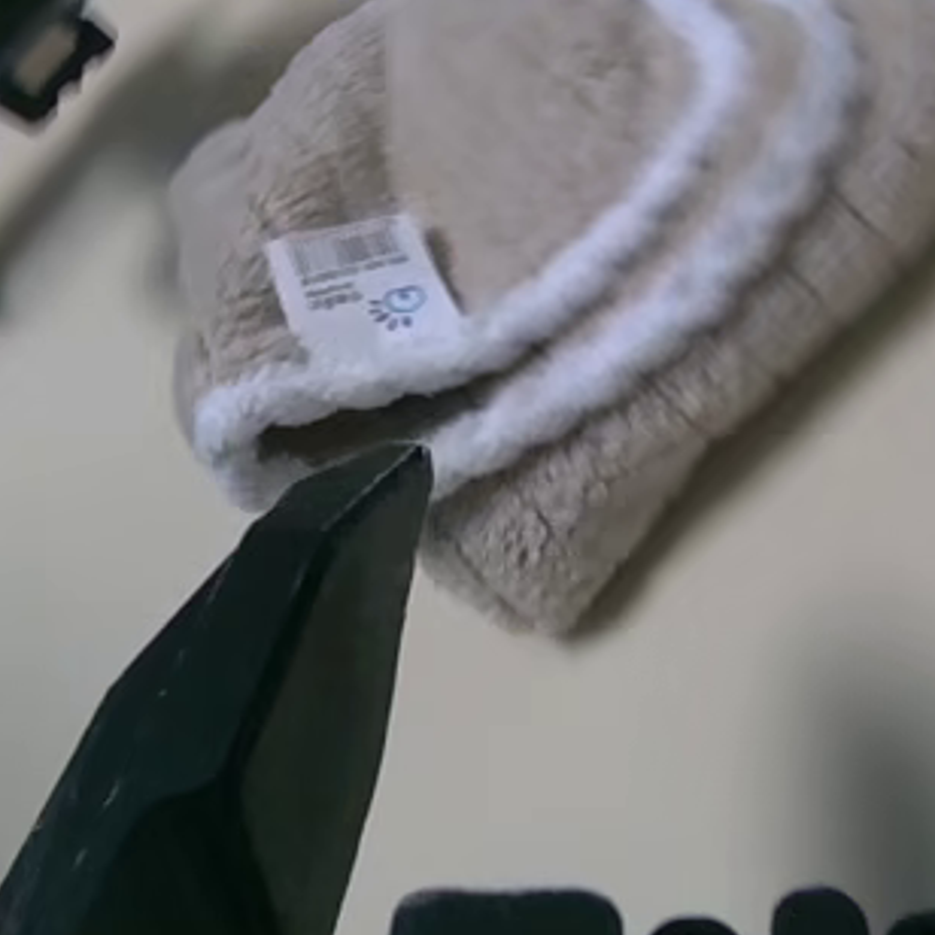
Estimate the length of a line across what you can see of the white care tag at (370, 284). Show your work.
True span ≈ 2.7 cm
Endpoints: (282, 311), (433, 266)
Apparent span = √((433 - 282)² + (311 - 266)²) = 158 px
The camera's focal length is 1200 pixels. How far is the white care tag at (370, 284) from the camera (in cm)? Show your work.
Distance = focal length · true span / apparent span = 1200 · 2.7 / 158 = 20.5 cm
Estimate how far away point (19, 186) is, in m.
0.46
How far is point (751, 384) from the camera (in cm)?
18.4
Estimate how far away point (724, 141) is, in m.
0.19
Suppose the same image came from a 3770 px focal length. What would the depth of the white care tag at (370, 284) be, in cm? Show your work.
Distance = focal length · true span / apparent span = 3770 · 2.7 / 158 = 64.4 cm
